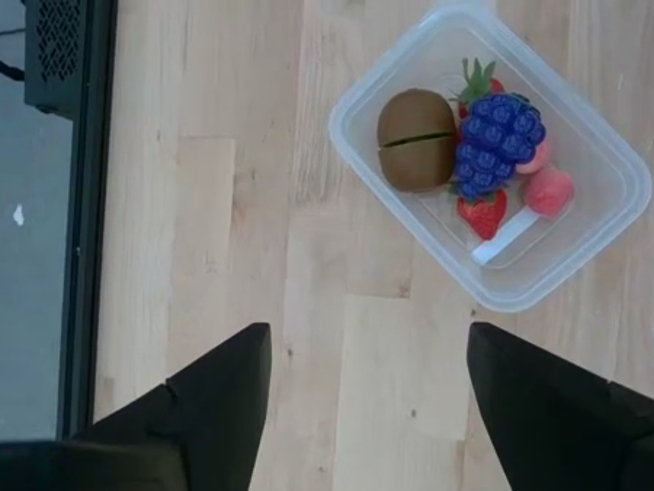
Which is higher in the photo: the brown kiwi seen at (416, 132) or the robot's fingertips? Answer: In the photo, the brown kiwi seen at (416, 132) appears higher than the robot's fingertips.
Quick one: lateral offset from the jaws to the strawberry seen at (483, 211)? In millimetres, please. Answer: About 87 mm to the right.
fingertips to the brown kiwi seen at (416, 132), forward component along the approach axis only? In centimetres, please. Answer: The brown kiwi seen at (416, 132) is 20.4 cm ahead.
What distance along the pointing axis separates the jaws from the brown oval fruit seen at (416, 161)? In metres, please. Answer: Estimated 0.204 m.
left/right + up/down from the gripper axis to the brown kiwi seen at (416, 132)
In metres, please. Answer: To line the gripper up with the brown kiwi seen at (416, 132) in its own frame, it should move 0.042 m to the right and 0.034 m up.
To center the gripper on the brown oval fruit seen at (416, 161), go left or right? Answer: Easy: right.
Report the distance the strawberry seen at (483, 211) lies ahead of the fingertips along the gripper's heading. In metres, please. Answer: I'd say 0.199 m.
